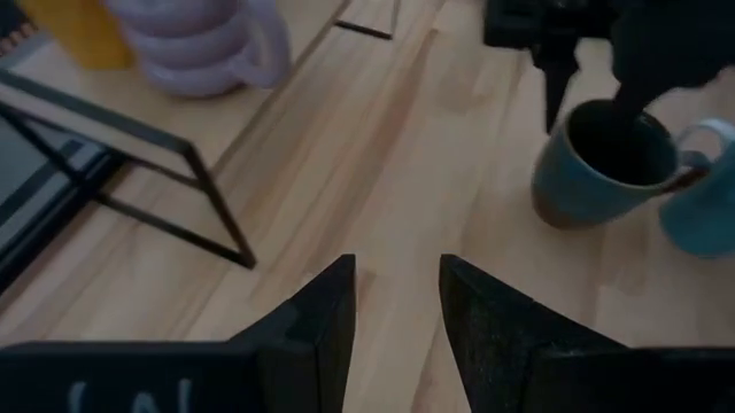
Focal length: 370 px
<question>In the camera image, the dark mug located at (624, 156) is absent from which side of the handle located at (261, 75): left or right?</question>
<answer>left</answer>
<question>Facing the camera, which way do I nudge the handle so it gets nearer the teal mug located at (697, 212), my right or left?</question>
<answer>left</answer>
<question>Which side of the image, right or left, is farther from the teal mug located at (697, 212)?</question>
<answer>left</answer>
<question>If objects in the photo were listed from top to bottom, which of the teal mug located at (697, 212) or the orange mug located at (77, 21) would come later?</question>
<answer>the teal mug</answer>
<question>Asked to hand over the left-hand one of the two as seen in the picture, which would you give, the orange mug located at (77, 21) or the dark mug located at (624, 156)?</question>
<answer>the orange mug</answer>
